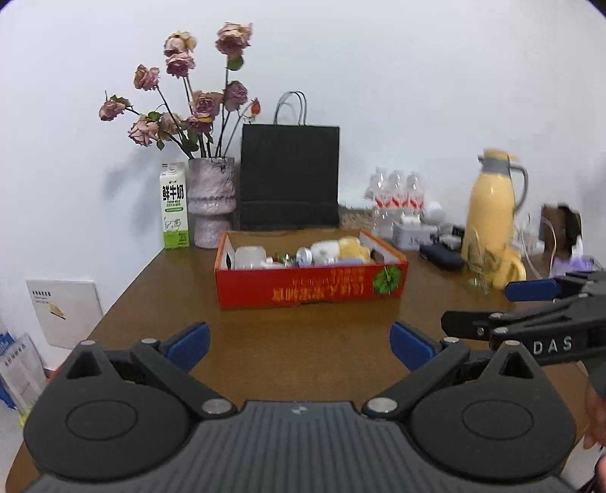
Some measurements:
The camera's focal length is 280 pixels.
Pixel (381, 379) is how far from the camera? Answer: 29.4 centimetres
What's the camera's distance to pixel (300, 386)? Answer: 28.6 centimetres
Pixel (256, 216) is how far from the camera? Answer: 71.5 centimetres
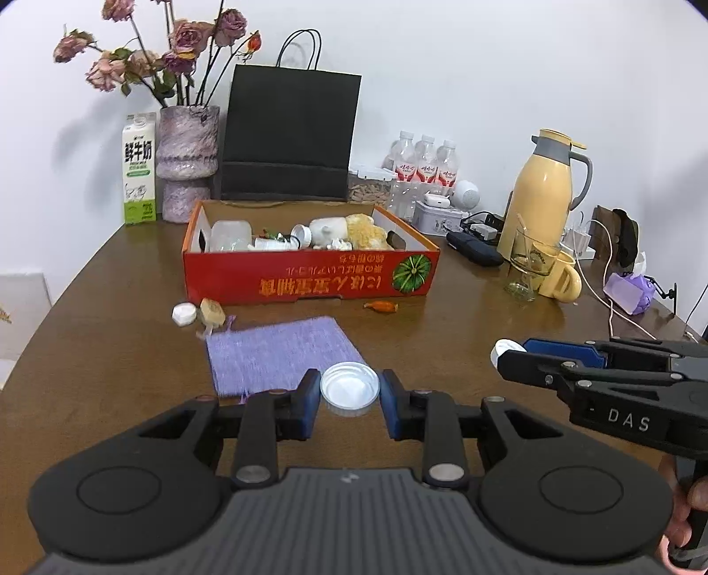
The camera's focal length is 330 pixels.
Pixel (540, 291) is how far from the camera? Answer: 53.6 centimetres
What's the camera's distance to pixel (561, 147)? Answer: 53.9 centimetres
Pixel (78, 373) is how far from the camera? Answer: 23.0 centimetres
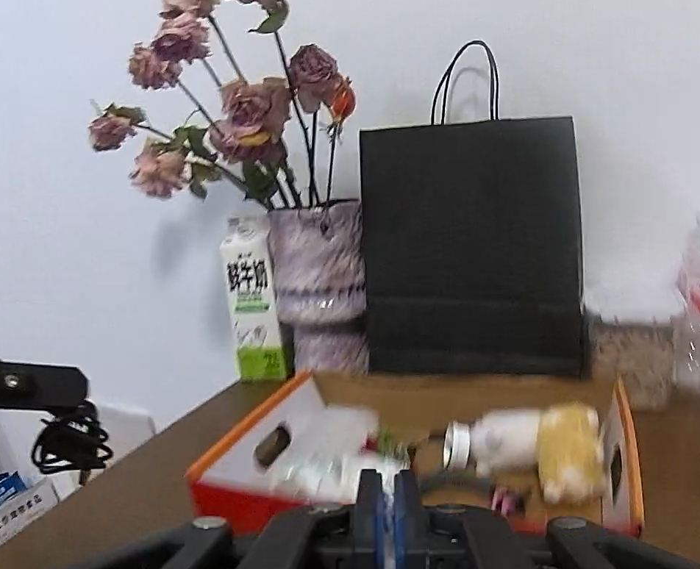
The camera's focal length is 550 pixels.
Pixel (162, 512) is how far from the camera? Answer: 46.0 centimetres
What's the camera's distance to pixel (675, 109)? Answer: 54.0 centimetres
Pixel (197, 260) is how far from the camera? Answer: 91.0 centimetres
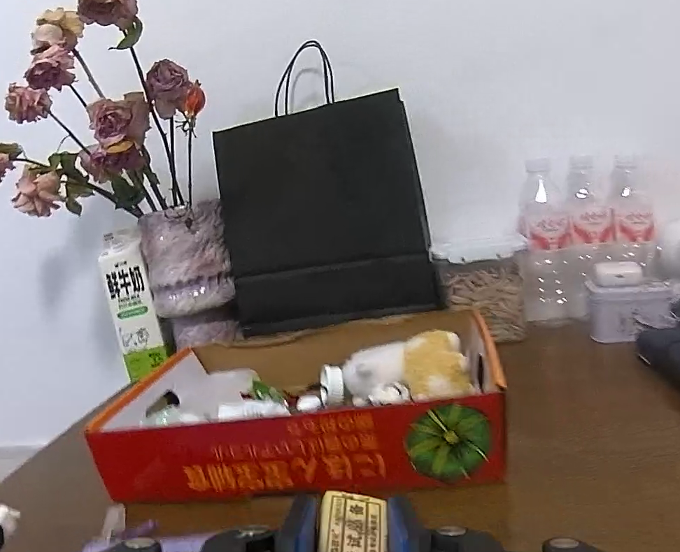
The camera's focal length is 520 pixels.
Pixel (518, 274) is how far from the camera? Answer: 59.7 centimetres
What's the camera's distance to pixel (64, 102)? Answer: 79.4 centimetres
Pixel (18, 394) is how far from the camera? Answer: 95.5 centimetres
